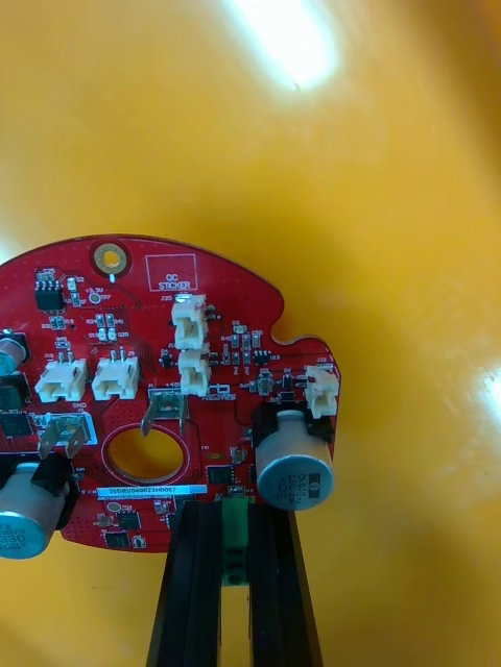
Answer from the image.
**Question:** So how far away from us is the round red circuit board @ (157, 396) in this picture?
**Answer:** 94 mm

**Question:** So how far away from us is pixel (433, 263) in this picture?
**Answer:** 94 mm

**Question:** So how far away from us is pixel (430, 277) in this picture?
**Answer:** 96 mm

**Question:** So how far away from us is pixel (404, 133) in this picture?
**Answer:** 86 mm

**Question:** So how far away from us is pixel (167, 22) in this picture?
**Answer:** 83 mm

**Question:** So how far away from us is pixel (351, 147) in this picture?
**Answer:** 88 mm

